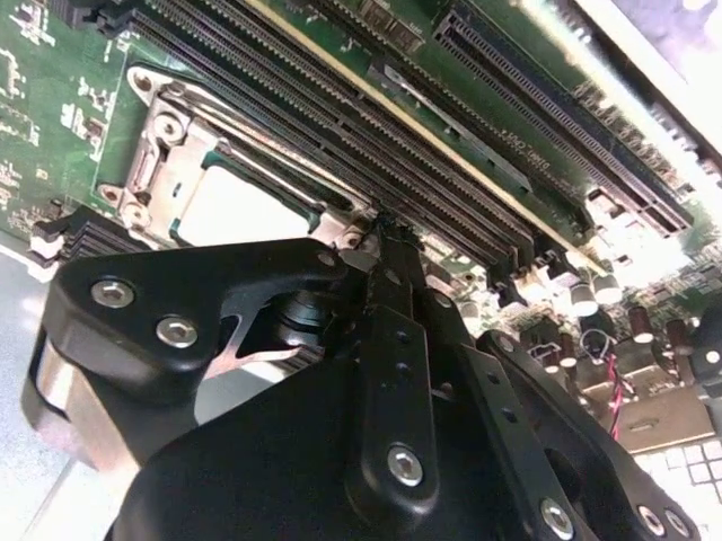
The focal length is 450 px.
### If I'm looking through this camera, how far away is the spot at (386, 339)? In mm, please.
About 88 mm from the camera.

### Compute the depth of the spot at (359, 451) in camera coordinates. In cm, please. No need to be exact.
The spot at (359, 451) sits about 6 cm away.

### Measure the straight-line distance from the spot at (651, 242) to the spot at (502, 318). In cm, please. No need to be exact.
Approximately 6 cm.

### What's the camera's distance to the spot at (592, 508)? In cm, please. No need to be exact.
I'd estimate 8 cm.

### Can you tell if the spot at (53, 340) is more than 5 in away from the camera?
No.

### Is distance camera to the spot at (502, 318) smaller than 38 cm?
Yes.

